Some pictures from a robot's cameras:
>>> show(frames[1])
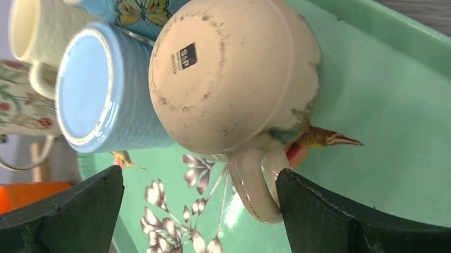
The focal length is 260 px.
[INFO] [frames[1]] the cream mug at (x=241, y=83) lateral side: Right.
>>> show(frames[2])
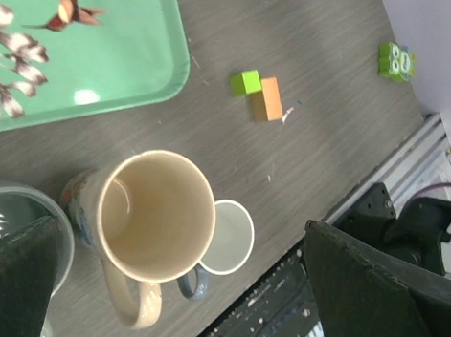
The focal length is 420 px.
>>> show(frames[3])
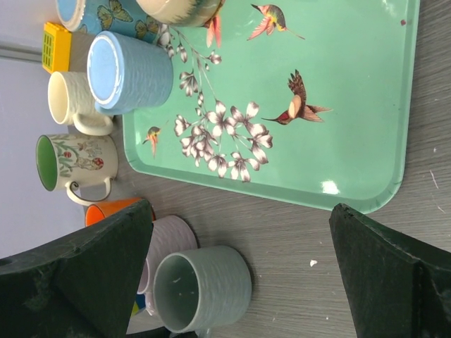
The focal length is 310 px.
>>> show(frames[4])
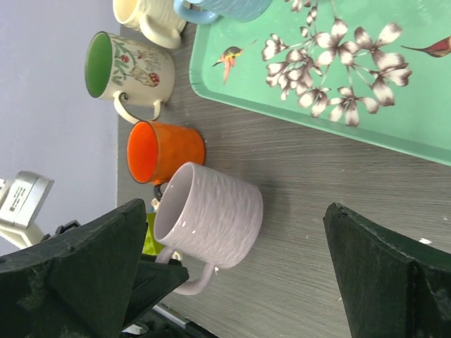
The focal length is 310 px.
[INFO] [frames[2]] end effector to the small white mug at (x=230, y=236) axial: 12.8 cm.
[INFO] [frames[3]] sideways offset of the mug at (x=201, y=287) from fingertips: Left by 4.6 cm.
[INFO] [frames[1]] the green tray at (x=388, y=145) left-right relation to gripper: Right.
